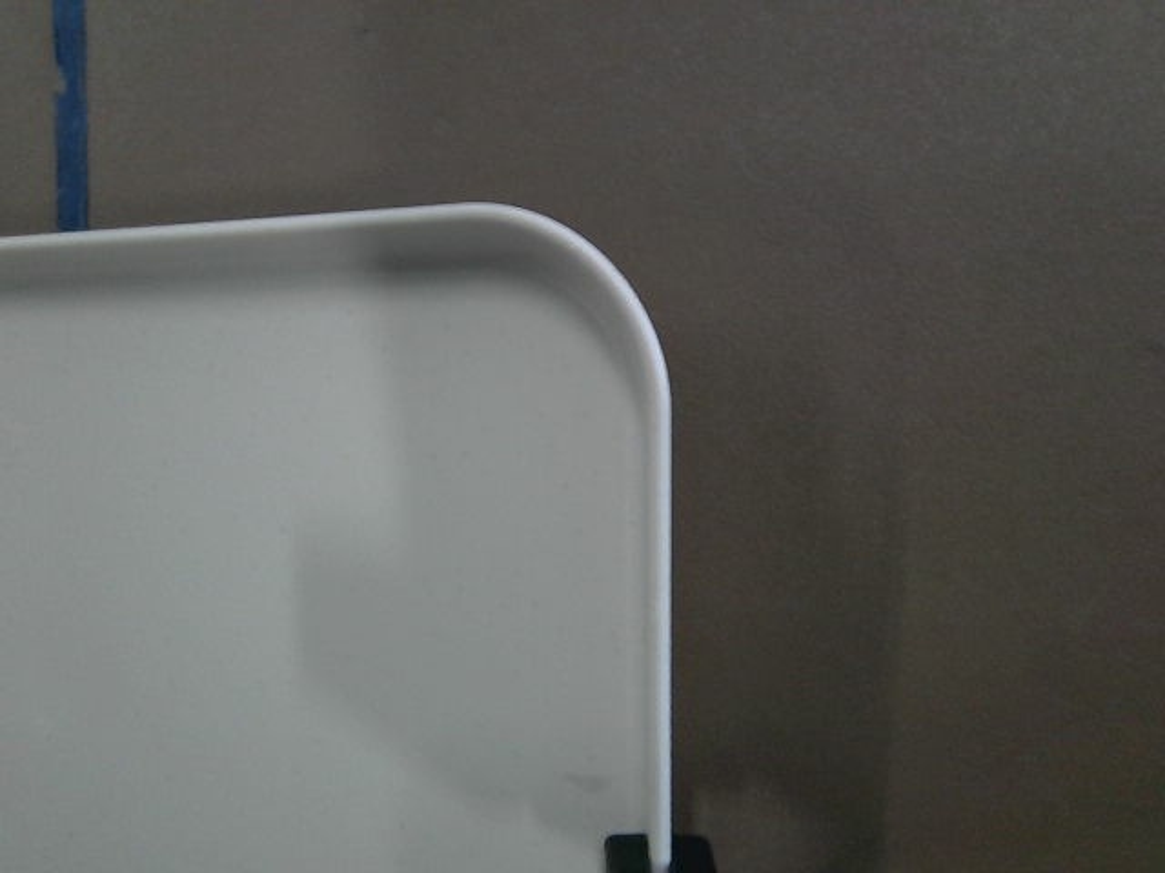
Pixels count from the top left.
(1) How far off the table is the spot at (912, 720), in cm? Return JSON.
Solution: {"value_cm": 0}
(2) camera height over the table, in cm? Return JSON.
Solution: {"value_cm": 17}
